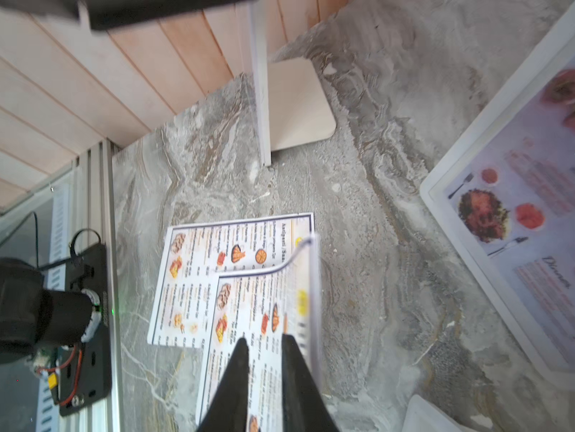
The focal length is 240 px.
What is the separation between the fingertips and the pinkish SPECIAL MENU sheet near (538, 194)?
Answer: The gap is 18.9 cm.
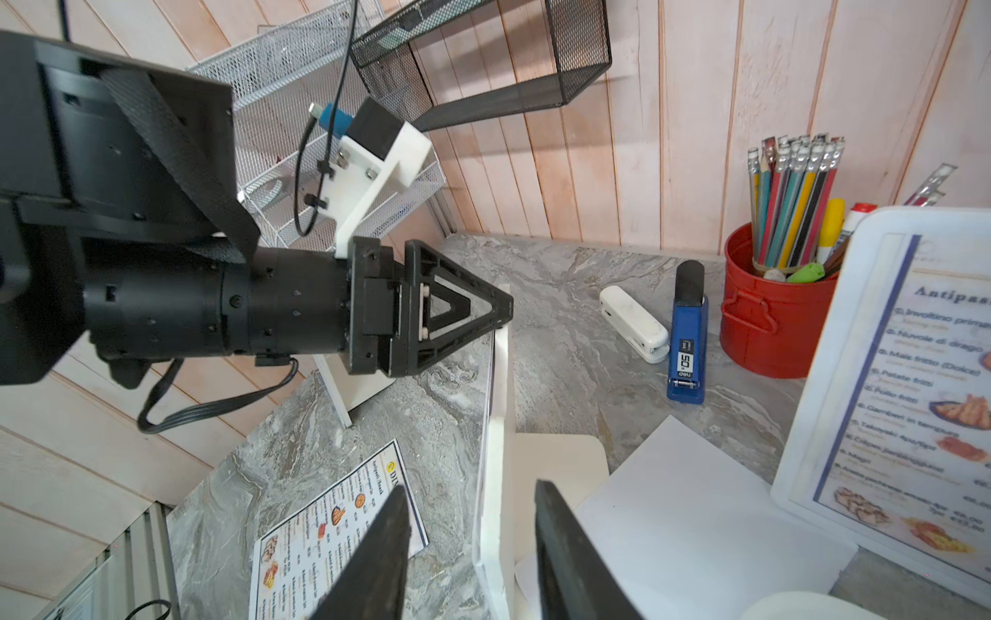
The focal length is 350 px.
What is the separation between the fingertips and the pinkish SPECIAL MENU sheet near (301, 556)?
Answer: The gap is 43.4 cm.
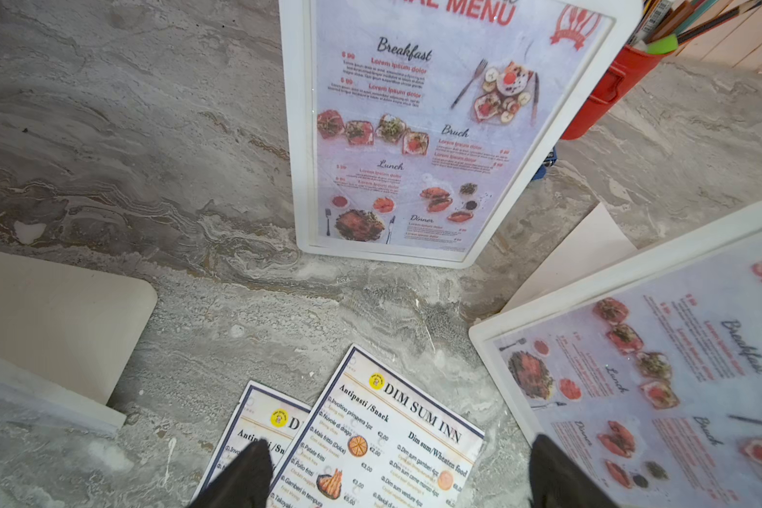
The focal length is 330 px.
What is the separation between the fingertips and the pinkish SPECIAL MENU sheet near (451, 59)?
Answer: The gap is 16.6 cm.
